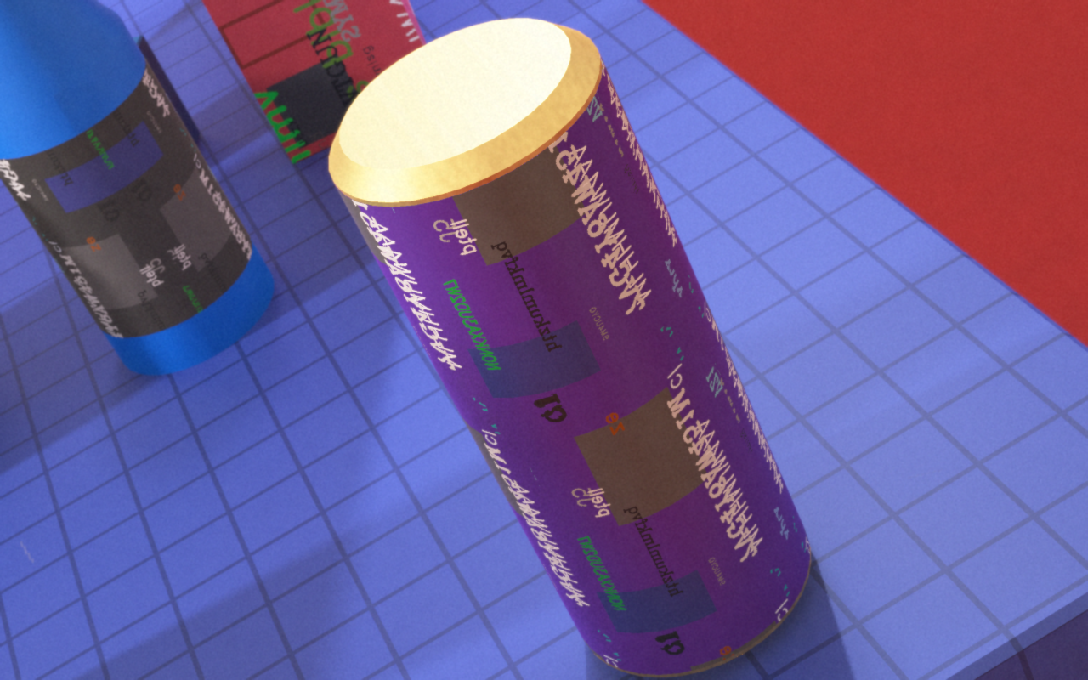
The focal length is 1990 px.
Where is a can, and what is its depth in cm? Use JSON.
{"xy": [575, 341], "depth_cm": 35.8}
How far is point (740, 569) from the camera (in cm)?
39.8
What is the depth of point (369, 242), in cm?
36.0
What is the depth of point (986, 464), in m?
0.428
